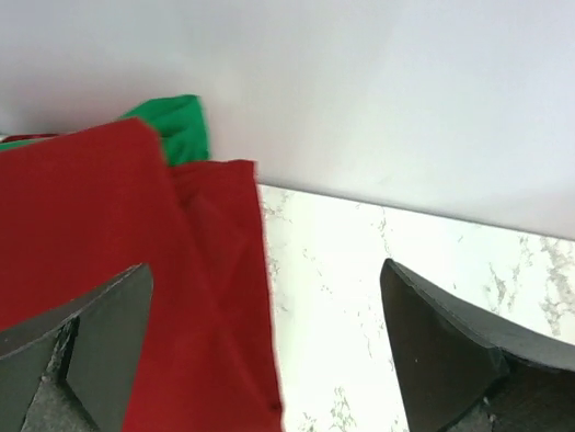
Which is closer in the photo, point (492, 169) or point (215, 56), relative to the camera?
point (215, 56)

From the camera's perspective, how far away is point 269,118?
39.6cm

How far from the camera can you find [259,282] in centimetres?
30.0

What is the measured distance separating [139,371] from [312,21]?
0.238m

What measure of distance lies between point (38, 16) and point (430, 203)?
45.5cm

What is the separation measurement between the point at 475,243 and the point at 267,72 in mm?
393

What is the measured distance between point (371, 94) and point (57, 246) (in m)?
0.255

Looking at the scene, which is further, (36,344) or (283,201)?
(283,201)

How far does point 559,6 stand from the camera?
25.5 centimetres

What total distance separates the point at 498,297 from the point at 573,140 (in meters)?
0.250

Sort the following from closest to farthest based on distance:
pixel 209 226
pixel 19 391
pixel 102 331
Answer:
pixel 19 391 → pixel 102 331 → pixel 209 226

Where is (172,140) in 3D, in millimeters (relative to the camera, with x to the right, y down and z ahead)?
(-80, -52, 296)

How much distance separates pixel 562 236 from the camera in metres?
0.618

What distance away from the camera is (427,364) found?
0.349 ft

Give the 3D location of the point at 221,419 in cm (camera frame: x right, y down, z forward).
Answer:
(-3.9, 11.9, 24.8)

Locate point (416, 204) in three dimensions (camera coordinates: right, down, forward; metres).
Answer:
(0.164, -0.014, 0.556)

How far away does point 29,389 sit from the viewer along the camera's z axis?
2.78 inches

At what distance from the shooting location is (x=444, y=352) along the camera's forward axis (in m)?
0.096

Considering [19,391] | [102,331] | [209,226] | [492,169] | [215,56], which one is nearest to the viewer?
[19,391]

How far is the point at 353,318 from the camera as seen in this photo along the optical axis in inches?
19.75

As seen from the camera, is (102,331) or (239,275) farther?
(239,275)

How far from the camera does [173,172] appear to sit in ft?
0.928

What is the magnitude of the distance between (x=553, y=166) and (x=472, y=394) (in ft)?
1.395
